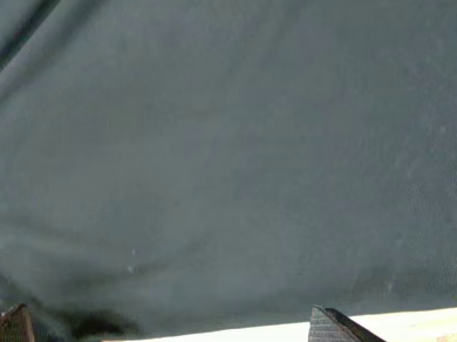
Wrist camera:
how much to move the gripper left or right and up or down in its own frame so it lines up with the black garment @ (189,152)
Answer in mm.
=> 6 millimetres to the right and 27 millimetres down
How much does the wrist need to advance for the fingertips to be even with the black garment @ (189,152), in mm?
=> 202 millimetres
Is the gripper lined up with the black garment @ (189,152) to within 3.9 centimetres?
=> Yes
